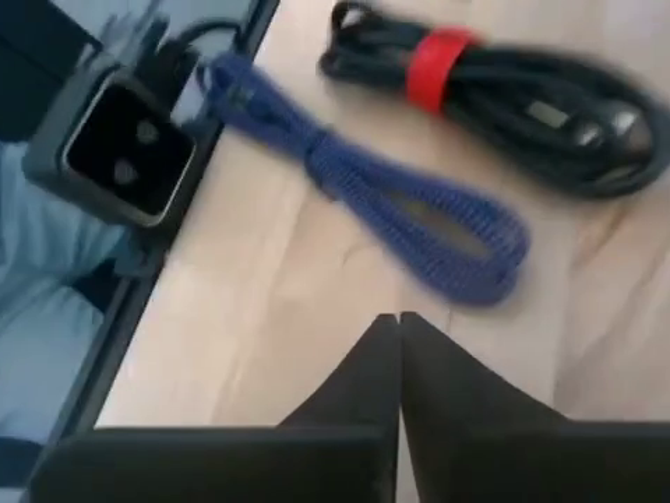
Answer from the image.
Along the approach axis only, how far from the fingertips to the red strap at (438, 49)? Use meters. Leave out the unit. 0.052
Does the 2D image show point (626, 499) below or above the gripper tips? below
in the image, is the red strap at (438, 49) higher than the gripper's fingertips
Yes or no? yes
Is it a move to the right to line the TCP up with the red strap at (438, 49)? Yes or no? yes
